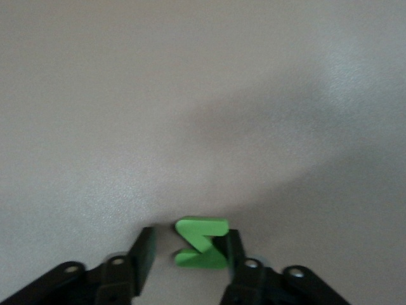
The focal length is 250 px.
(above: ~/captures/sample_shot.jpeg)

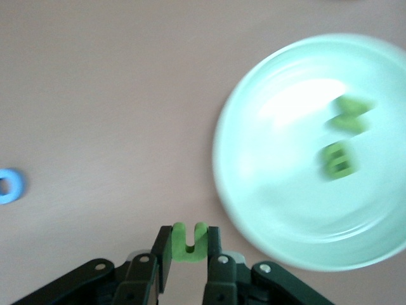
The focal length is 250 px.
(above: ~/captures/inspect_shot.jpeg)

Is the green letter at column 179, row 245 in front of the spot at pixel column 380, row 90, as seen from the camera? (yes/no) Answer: Yes
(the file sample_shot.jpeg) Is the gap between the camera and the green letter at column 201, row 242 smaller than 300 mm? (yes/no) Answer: Yes
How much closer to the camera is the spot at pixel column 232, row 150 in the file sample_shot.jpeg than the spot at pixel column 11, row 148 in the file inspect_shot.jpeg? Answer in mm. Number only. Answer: 72
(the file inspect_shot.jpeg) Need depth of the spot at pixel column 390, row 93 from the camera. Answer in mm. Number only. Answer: 218
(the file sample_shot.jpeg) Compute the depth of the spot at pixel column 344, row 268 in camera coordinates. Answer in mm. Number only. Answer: 156
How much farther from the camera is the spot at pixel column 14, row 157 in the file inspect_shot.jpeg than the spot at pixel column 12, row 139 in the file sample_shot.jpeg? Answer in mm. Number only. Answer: 67
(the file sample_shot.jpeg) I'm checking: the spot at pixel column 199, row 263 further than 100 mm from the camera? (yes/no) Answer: Yes
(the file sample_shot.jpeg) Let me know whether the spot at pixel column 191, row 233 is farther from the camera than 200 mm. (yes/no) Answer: No
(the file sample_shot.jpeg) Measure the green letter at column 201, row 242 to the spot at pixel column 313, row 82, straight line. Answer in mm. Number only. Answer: 124
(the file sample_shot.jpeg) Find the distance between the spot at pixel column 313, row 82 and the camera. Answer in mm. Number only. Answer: 160
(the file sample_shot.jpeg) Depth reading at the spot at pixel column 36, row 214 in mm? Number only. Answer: 164
